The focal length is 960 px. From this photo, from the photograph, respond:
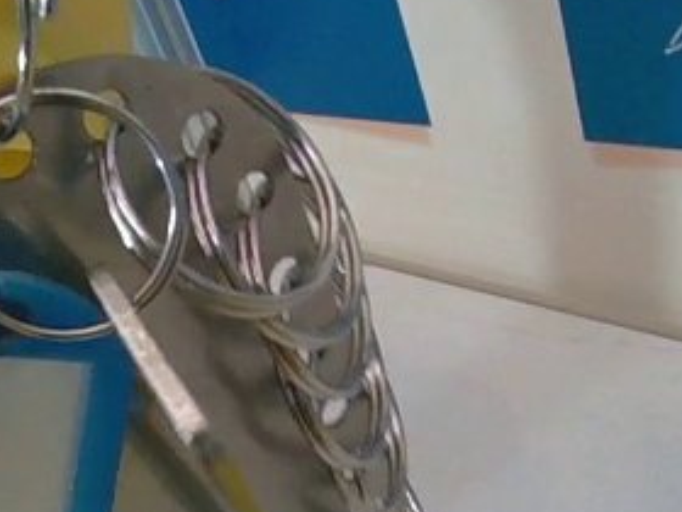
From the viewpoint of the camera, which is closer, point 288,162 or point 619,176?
point 288,162

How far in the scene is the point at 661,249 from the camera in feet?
2.05

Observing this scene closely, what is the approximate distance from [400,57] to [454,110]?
0.05 meters

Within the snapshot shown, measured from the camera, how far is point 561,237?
2.224 feet

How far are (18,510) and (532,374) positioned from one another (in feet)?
1.92

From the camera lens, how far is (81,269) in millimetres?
79

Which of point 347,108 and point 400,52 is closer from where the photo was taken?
point 400,52

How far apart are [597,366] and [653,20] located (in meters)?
0.22

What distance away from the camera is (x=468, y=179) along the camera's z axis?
70.8 cm

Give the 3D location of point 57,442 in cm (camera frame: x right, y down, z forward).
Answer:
(-2.5, 1.6, 8.2)

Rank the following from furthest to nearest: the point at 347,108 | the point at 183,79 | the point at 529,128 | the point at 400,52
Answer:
1. the point at 347,108
2. the point at 400,52
3. the point at 529,128
4. the point at 183,79

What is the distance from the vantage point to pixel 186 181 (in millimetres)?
80

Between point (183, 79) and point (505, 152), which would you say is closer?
point (183, 79)

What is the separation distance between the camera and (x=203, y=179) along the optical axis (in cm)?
8.1

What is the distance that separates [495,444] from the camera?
600 mm

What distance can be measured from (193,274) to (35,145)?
0.02 metres

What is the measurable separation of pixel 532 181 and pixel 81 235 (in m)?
0.61

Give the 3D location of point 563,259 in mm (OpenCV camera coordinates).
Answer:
(154, 4, 688)

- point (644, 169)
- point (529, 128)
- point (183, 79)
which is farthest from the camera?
point (529, 128)

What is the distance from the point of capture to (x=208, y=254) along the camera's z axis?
0.08m

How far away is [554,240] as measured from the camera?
2.241 ft

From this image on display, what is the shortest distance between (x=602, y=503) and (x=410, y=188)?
30.5 centimetres

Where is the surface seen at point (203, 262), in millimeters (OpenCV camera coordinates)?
(-12, 1, 81)
